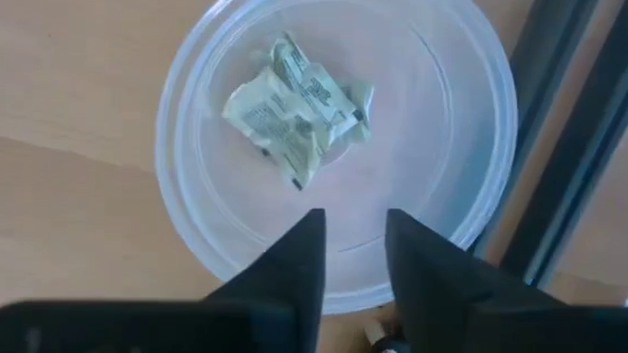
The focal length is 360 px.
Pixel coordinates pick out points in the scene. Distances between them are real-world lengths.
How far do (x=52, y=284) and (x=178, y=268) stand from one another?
0.208 ft

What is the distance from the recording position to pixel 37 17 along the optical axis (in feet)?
0.504

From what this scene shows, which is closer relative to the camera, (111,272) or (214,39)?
(214,39)

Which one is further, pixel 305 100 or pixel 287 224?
pixel 287 224

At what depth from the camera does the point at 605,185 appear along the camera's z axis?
0.235m

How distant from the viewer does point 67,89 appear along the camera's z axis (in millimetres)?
164

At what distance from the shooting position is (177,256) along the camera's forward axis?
0.197m

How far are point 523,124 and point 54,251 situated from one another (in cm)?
25.4

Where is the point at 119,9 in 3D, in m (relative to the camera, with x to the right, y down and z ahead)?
(-0.086, -0.074, 0.158)

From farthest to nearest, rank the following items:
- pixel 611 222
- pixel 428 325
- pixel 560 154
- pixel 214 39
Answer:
pixel 611 222 → pixel 560 154 → pixel 214 39 → pixel 428 325

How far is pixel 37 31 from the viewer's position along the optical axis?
0.155m

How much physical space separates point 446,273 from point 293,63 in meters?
0.124

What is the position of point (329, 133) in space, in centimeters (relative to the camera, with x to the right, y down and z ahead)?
(0.7, -2.1, 17.9)

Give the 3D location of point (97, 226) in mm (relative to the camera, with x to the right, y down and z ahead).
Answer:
(-110, 26, 185)

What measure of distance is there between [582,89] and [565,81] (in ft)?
0.044

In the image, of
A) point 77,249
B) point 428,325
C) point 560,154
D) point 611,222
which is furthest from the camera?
point 611,222

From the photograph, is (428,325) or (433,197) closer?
(428,325)

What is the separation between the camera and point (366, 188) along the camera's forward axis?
0.669 ft

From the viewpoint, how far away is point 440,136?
7.63 inches

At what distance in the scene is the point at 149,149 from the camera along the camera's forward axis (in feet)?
0.585

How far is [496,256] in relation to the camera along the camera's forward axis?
0.230m

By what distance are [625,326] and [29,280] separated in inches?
9.25

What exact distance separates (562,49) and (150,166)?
220 mm
